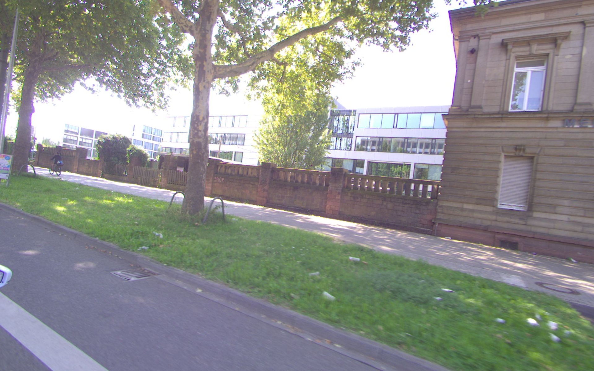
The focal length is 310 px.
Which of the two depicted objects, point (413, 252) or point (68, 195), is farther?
point (68, 195)

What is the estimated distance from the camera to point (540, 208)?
38.5 ft

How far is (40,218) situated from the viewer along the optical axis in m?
6.94

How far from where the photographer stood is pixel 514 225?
39.9ft

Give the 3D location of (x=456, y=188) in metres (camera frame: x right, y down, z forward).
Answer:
(6.85, -0.23, 13.27)

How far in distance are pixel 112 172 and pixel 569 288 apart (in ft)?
100

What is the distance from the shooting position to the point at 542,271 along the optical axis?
8.37 metres

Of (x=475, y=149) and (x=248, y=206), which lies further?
(x=248, y=206)

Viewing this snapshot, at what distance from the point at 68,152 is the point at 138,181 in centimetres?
1372

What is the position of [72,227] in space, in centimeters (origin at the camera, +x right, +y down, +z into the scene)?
(-474, 68, 640)

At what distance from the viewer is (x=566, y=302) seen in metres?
5.54

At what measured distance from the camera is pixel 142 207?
10.6 meters

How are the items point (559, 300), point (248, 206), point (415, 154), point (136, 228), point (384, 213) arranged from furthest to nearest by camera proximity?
1. point (415, 154)
2. point (248, 206)
3. point (384, 213)
4. point (136, 228)
5. point (559, 300)

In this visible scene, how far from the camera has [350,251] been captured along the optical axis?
7463 millimetres

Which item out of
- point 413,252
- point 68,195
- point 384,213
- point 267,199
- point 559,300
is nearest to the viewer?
point 559,300

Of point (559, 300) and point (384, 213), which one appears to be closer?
point (559, 300)

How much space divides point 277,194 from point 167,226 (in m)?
10.6

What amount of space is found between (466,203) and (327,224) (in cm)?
597

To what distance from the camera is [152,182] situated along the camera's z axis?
2397cm

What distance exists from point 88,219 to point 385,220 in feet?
39.0

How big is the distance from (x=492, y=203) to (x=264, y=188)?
38.0ft

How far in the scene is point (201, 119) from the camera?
9.13m

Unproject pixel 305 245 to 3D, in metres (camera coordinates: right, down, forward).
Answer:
(0.17, 1.22, 7.53)
